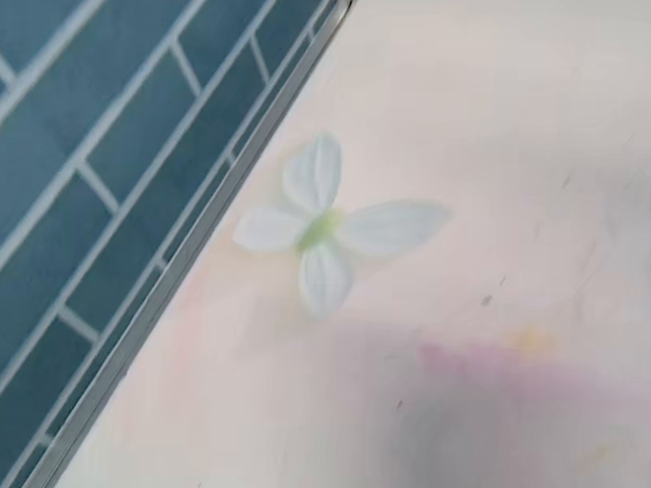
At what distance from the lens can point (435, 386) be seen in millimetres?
227

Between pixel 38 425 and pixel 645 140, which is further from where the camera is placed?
pixel 38 425

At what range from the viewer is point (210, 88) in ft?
1.257

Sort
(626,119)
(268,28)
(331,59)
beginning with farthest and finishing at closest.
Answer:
(268,28) → (331,59) → (626,119)

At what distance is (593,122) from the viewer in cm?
28.7

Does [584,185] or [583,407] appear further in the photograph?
[584,185]

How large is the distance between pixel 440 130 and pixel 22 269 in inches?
9.02

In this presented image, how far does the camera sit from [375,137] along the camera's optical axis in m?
0.323

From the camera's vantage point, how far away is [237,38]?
15.67 inches

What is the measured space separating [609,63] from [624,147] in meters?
0.059

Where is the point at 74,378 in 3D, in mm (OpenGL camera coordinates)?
(-148, -76, -327)

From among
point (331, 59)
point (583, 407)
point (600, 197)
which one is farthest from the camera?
point (331, 59)

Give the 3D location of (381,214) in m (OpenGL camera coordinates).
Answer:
(0.030, 0.012, -0.289)

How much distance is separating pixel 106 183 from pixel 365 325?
17.1cm

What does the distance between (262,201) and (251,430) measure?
0.128 meters

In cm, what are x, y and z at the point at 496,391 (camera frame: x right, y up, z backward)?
(7.3, -5.9, -21.8)

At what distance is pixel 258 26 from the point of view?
414 millimetres

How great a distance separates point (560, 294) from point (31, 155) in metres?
0.258

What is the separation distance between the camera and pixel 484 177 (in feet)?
0.936

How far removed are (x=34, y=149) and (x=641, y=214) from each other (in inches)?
11.49

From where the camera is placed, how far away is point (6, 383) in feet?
0.958

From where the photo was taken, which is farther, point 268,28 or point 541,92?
point 268,28

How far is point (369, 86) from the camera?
1.147ft
